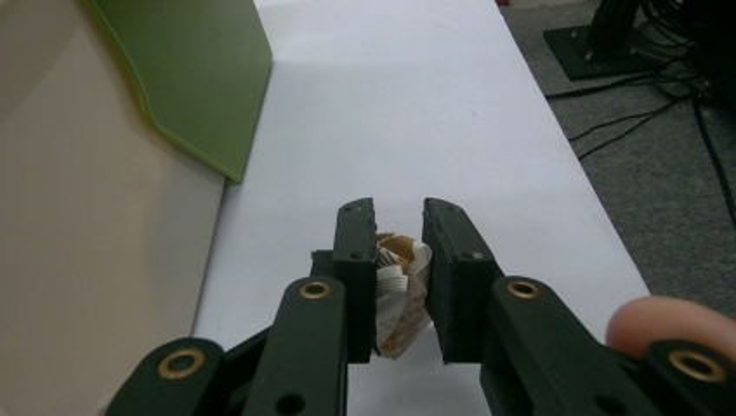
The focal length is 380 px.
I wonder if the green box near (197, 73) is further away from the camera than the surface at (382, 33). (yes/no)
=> no
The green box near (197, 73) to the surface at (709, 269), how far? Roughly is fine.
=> about 103cm
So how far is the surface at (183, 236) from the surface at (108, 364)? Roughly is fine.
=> about 6cm
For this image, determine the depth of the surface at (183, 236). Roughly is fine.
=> about 15cm
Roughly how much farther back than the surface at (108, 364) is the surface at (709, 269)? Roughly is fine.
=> about 68cm
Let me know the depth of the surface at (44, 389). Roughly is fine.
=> about 9cm
